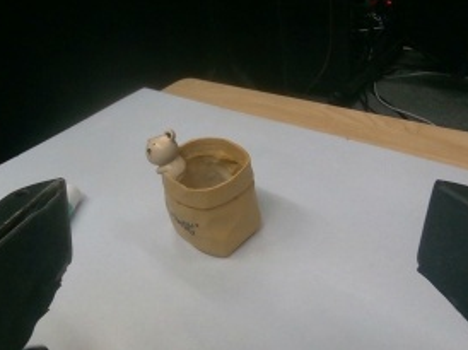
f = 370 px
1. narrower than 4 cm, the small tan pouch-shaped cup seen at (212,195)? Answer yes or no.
No
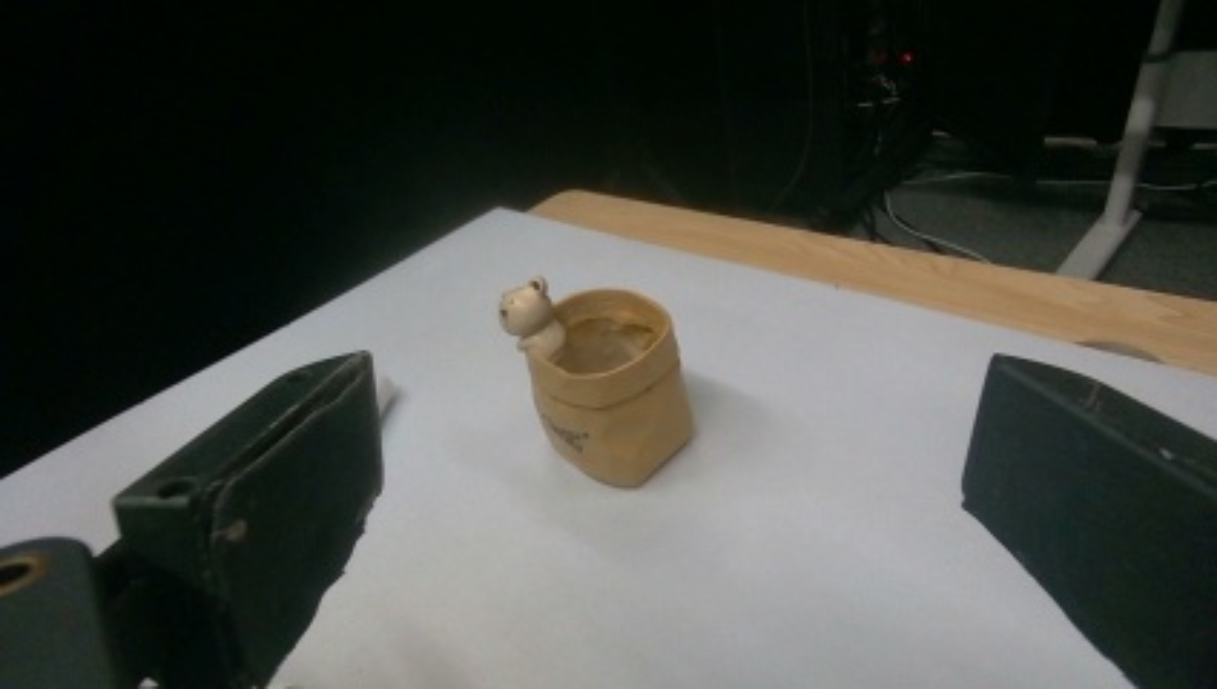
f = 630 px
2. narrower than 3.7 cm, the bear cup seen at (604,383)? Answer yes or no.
No
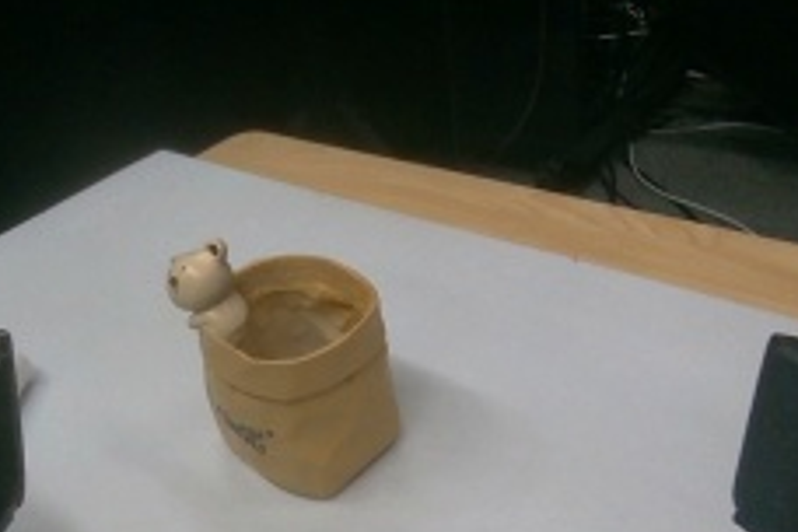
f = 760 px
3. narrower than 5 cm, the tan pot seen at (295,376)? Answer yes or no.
No
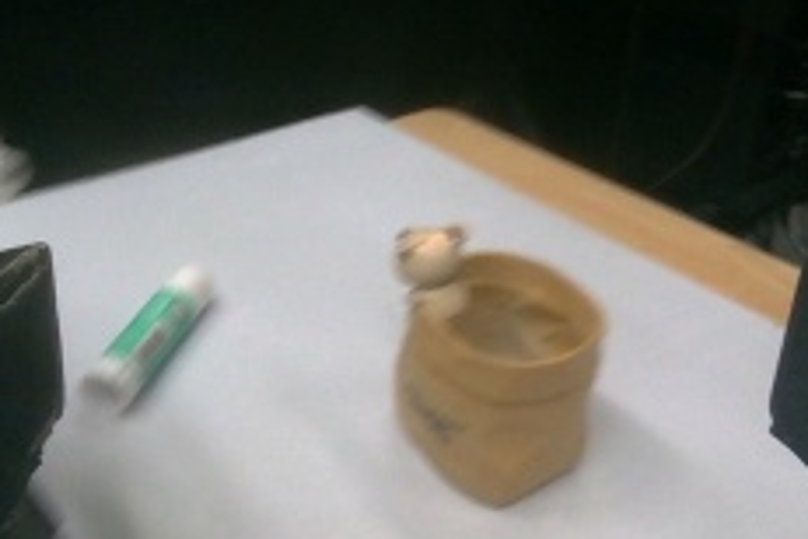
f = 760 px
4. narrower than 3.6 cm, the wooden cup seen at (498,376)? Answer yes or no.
No
